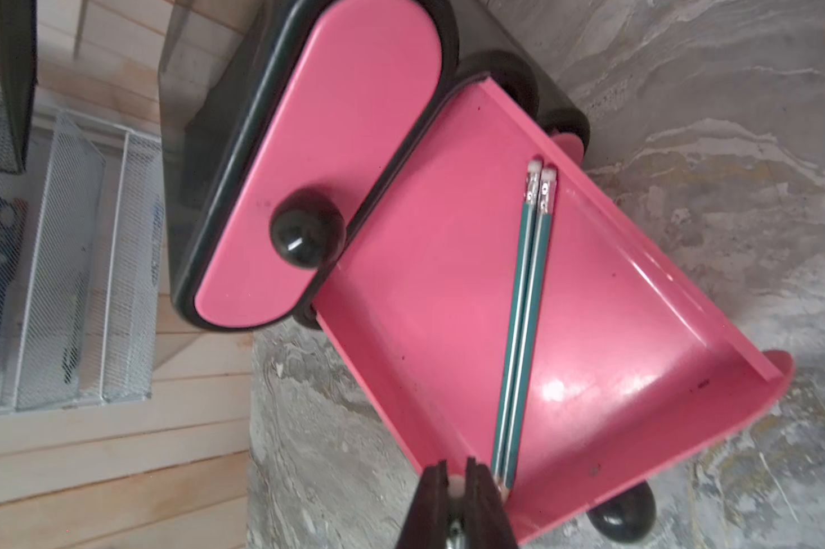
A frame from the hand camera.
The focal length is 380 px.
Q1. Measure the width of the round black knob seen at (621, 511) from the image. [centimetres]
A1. 2.6 cm wide.

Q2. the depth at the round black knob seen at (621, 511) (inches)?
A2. Close to 6.4 in.

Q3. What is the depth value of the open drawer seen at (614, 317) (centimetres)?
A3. Estimated at 17.7 cm.

